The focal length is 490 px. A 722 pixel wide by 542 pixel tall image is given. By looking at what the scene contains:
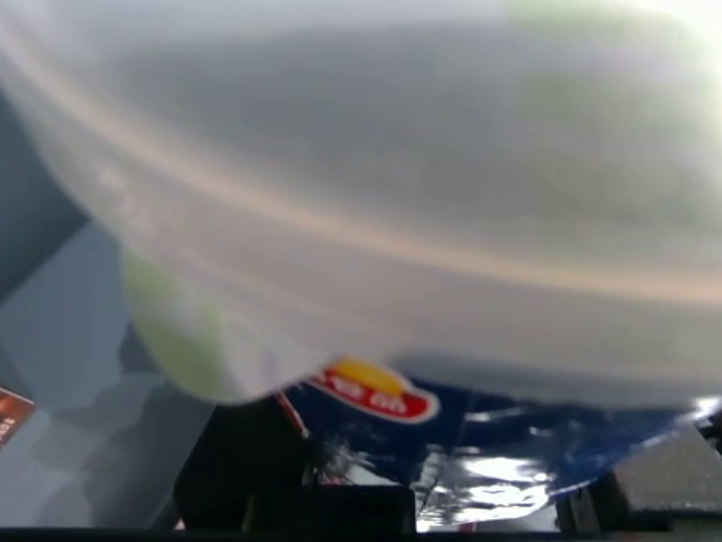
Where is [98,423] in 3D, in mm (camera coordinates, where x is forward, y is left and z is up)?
(226, 116, -68)

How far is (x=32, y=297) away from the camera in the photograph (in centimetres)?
24.8

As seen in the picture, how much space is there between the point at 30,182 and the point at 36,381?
111mm

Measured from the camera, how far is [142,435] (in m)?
0.225

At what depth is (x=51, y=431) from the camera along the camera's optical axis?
22.2 cm

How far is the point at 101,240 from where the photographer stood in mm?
265

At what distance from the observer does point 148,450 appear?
223mm

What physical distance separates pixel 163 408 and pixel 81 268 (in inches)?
3.35

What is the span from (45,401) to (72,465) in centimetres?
3.2

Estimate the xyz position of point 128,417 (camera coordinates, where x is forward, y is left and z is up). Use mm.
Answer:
(228, 104, -66)

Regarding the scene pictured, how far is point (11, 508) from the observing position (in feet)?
0.680

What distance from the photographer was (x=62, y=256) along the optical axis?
25.9 centimetres

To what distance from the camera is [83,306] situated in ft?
0.816

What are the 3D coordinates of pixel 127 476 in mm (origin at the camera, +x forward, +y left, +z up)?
(217, 100, -88)

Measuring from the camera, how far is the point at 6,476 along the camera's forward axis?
212mm

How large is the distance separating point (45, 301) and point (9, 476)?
0.259 ft
